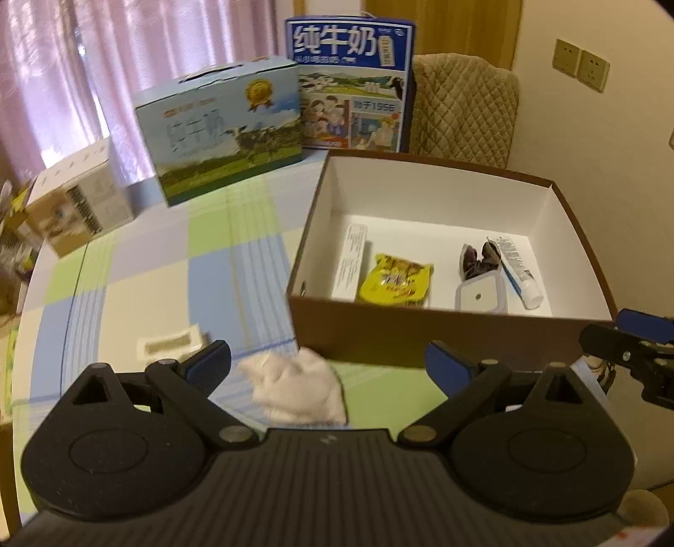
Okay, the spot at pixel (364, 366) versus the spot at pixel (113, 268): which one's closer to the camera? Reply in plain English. The spot at pixel (364, 366) sits closer.
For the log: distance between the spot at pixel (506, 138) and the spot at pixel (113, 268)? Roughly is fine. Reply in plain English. Roughly 102 cm.
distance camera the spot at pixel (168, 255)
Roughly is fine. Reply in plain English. 43 cm.
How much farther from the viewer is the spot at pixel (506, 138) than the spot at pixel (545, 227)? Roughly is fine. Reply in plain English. The spot at pixel (506, 138) is farther by 38 cm.
